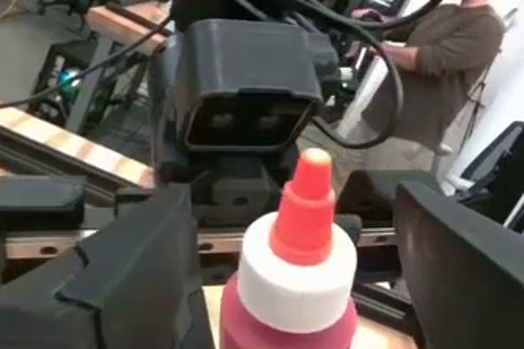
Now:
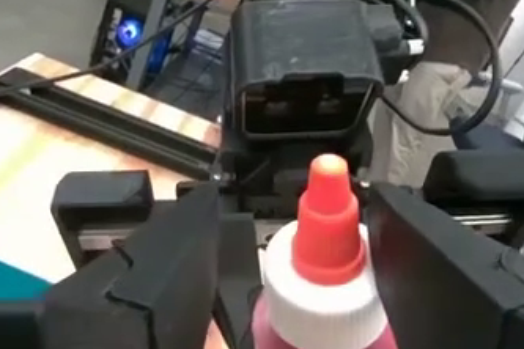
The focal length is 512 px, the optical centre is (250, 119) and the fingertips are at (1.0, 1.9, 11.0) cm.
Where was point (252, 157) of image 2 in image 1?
[191, 168]
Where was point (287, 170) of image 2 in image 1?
[227, 179]
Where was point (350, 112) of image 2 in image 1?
[285, 129]
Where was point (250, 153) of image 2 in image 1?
[190, 164]
